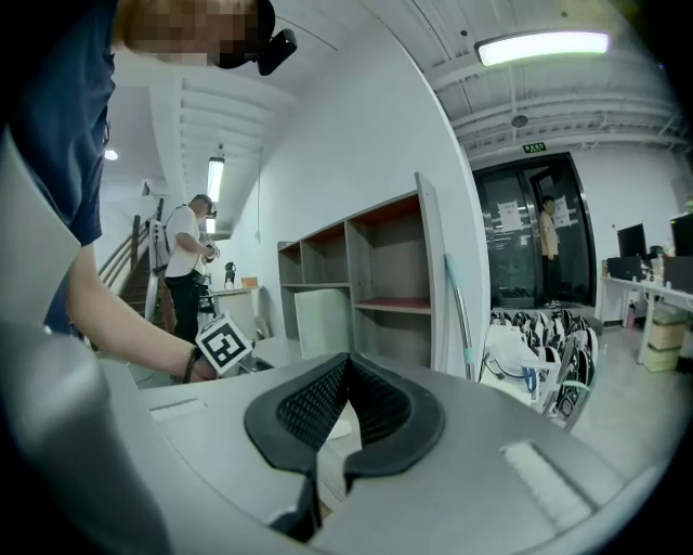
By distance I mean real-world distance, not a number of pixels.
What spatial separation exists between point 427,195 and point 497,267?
9.286 feet

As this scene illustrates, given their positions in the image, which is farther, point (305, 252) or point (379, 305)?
point (305, 252)

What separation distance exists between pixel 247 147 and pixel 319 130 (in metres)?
1.657

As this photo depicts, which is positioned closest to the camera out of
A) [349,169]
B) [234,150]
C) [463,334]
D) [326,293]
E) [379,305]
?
[463,334]

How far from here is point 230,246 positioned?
2924 millimetres

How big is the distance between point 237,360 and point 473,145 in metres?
3.222

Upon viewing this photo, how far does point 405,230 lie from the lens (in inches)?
19.42

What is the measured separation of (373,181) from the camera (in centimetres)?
56.5

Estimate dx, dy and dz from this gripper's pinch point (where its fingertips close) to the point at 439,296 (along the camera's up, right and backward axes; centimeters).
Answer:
(0.3, 21.4, -24.0)

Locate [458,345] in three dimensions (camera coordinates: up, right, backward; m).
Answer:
(-0.195, 0.304, -0.383)

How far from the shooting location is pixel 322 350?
0.514 m

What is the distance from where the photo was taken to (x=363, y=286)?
537mm

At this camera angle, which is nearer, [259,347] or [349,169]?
[349,169]

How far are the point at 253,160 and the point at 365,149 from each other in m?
2.229

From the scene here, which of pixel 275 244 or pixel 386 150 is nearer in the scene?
pixel 386 150

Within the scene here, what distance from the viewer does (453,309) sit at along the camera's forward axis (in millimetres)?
392

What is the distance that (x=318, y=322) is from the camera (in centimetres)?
51.7

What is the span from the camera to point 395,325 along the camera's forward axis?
0.541 metres

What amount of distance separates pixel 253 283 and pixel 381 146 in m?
1.580

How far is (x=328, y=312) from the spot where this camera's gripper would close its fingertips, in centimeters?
45.0

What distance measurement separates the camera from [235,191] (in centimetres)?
244.0

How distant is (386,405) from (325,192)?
871 mm

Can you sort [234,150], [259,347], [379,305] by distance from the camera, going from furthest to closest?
[234,150] > [259,347] > [379,305]

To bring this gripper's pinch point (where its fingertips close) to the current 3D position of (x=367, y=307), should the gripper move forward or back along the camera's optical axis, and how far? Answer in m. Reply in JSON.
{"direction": "forward", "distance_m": 0.367}

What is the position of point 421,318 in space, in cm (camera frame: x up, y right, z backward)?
(-13.5, 22.8, -47.8)

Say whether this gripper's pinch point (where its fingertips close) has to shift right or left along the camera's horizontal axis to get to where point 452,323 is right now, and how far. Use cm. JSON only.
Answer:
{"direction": "right", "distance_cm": 28.9}

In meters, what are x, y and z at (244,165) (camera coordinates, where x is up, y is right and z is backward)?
(1.634, -1.560, -1.920)
